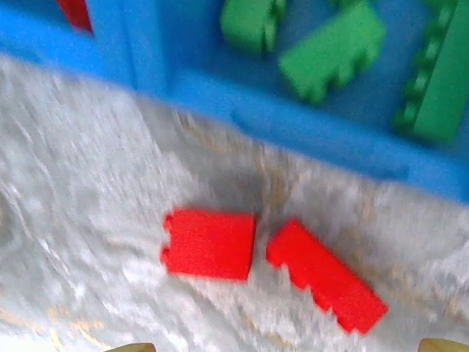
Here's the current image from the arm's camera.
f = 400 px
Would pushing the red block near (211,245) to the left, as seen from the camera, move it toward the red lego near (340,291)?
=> no
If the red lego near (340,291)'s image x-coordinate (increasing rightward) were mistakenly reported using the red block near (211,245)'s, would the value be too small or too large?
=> too small
